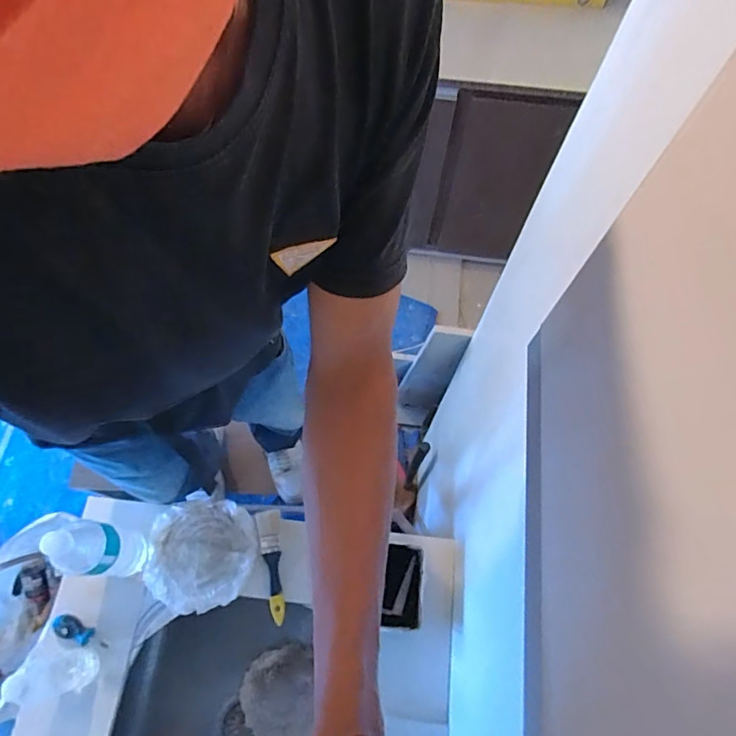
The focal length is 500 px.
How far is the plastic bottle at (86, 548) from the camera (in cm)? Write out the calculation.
Opposite edges: (38, 546), (147, 549)
Actual size parallel to the image plane ≈ 16.7 cm
Apparent size = √((147 − 38)² + (549 − 546)²) = 109 px
Distance from the camera = focal length × actual size ÷ apparent size = 500 × 16.7 ÷ 109 = 76.6 cm
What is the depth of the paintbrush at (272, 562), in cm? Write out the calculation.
Opposite edges: (267, 509), (281, 626)
Actual size parallel to the image plane ≈ 20.4 cm
Apparent size = √((281 − 267)² + (626 − 509)²) = 118 px
Distance from the camera = focal length × actual size ÷ apparent size = 500 × 20.4 ÷ 118 = 86.4 cm
